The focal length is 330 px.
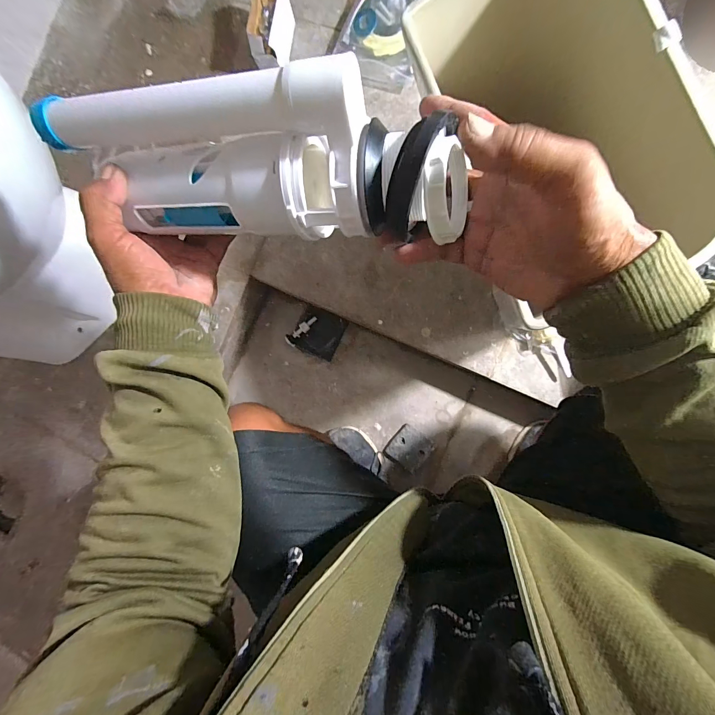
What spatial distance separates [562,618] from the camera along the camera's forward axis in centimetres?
16.3

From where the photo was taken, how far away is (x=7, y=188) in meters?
0.412

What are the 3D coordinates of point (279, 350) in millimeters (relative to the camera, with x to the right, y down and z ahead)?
(-177, -17, 758)

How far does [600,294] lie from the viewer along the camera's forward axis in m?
0.208

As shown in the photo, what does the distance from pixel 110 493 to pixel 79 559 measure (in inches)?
1.98

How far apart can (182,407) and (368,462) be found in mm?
466

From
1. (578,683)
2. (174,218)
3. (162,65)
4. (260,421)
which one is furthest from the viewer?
(162,65)

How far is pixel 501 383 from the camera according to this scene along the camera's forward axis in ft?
1.951

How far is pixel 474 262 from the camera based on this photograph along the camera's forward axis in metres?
0.263

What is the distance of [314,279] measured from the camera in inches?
25.97

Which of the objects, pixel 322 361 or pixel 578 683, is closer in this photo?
pixel 578 683

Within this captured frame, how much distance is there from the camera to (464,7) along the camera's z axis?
0.339 metres

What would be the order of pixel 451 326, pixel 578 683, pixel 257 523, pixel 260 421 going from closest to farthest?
pixel 578 683 < pixel 257 523 < pixel 260 421 < pixel 451 326

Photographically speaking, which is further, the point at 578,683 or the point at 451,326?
the point at 451,326

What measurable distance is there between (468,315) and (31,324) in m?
0.913

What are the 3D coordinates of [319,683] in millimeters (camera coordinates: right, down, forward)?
(-18, 156, 160)

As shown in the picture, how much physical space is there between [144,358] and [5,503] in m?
0.927

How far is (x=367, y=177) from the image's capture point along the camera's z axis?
0.222m

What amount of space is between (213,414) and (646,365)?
324 mm

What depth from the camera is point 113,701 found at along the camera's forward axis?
17.9 cm

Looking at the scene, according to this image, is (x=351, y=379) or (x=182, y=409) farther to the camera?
(x=351, y=379)

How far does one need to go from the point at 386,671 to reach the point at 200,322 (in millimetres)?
287

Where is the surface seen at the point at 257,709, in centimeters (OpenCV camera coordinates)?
(-4.3, 15.2, 14.4)
